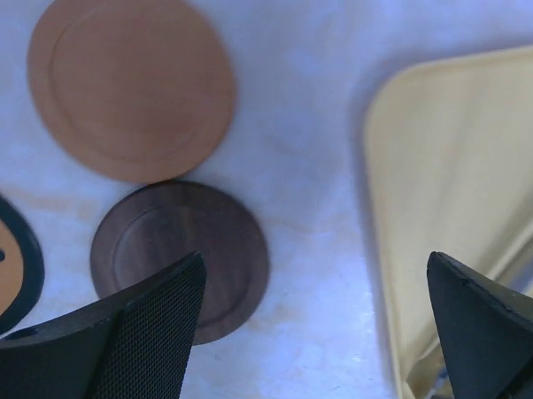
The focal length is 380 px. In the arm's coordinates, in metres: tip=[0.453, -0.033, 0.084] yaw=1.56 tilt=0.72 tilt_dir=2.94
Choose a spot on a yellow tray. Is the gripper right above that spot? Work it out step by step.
Yellow tray: pixel (493, 127)
Spot straight below the gripper: (298, 229)
Offset right in the picture: about 0.107 m
Offset up in the picture: about 0.055 m
Picture right, in the arm's axes = (cos(yaw), sin(yaw)) = (cos(1.56), sin(1.56)) = (0.011, 1.000)
Picture up, in the arm's axes = (-sin(yaw), cos(yaw)) = (-1.000, 0.011)
Move = offset right * picture right + offset up * picture up = 0.107 * (0.011, 1.000) + 0.055 * (-1.000, 0.011) = (-0.054, 0.108) m
Target = tip + move = (0.453, -0.033) + (-0.054, 0.108) = (0.399, 0.075) m
Length of the move = sqrt((-0.054)^2 + 0.108^2) = 0.121 m
Lined up (within 0.02 m)? 0.121 >= 0.02, so no
